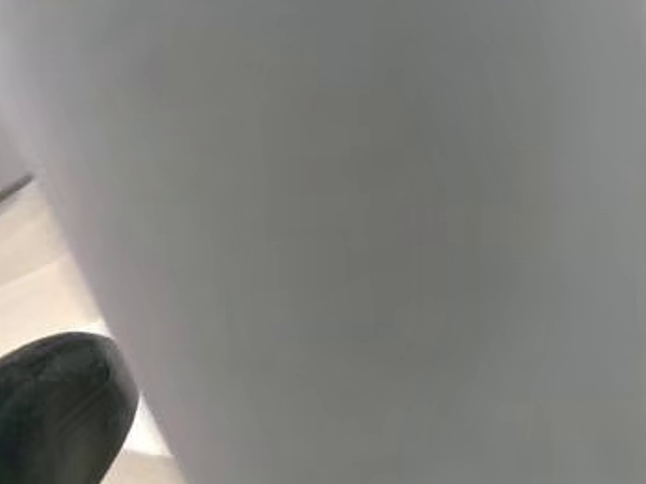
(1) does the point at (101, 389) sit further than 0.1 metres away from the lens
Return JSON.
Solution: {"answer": false}
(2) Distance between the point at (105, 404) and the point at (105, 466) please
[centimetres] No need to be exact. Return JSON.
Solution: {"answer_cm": 1}
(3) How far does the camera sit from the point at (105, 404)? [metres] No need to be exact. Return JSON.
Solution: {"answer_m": 0.08}
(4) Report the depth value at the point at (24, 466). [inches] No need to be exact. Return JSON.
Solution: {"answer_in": 3}
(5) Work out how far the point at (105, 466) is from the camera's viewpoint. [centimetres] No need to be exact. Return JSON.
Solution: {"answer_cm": 8}
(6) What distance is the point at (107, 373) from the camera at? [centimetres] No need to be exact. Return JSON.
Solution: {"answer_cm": 8}
